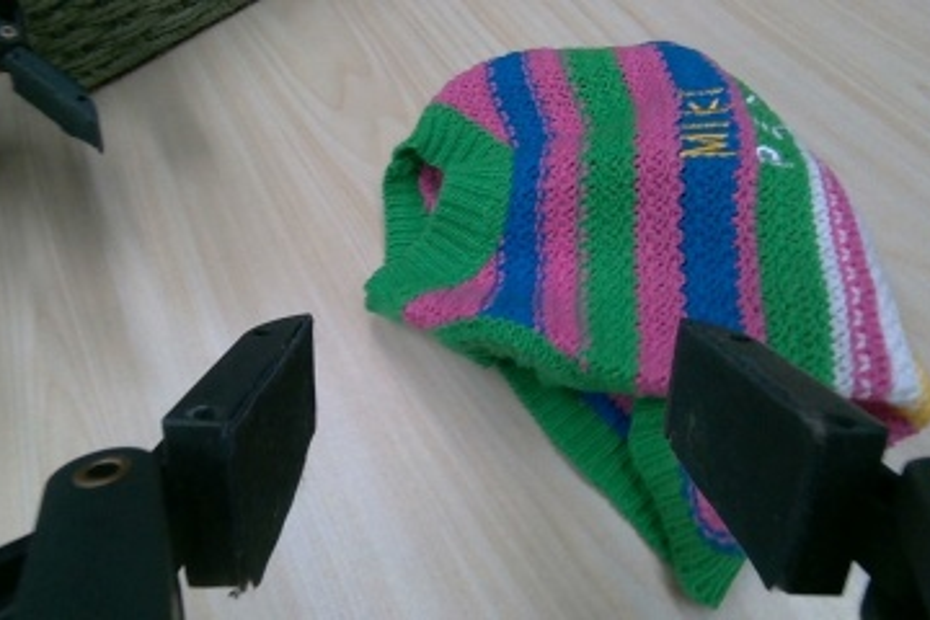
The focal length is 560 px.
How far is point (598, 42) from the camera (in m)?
0.25
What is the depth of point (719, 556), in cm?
15.4
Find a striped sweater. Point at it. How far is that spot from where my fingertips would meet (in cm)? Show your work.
Where the fingertips would meet: at (479, 353), depth ≈ 11.2 cm
Striped sweater: at (649, 218), depth ≈ 17.0 cm
Forward = object depth - fingertip depth = 17.0 - 11.2 = 5.8 cm
Right of the fingertips ≈ 5.6 cm
Down from the fingertips ≈ -3.7 cm
Straight-line distance = √(forward² + right² + down²) = √(5.8² + 5.6² + (-3.7)²) = 8.9 cm
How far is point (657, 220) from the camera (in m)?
0.17
